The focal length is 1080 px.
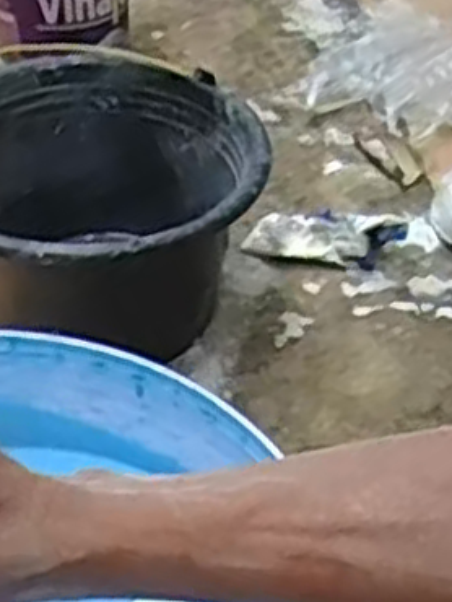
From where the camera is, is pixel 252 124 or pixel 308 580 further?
pixel 252 124

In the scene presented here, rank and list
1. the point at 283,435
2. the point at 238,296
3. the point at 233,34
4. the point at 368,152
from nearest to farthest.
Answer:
the point at 283,435, the point at 238,296, the point at 368,152, the point at 233,34

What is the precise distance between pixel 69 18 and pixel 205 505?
3.423 feet

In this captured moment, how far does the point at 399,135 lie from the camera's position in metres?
1.269

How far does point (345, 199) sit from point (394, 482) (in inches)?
35.23

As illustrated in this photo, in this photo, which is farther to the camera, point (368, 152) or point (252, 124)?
point (368, 152)

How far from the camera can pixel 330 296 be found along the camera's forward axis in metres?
1.068

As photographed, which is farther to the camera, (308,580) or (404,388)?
(404,388)

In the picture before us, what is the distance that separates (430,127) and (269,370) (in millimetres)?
445

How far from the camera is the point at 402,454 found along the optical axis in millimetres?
333

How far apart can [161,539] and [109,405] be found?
0.166 metres

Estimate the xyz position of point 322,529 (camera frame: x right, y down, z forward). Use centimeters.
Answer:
(2.9, 6.9, 32.4)

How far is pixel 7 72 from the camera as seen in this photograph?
102.6cm

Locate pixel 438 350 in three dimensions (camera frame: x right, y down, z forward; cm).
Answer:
(20.1, 4.7, 101.6)

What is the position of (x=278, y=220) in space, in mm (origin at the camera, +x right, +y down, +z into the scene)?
(55, -82, 1116)

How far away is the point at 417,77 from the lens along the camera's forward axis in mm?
1321

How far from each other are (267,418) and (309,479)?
612 millimetres

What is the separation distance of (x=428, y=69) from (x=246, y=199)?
531mm

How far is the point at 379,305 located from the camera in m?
1.054

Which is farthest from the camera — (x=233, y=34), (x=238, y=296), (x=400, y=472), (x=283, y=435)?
(x=233, y=34)

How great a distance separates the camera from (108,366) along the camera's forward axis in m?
0.482

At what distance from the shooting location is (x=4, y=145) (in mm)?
1037

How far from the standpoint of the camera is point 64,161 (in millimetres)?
1081
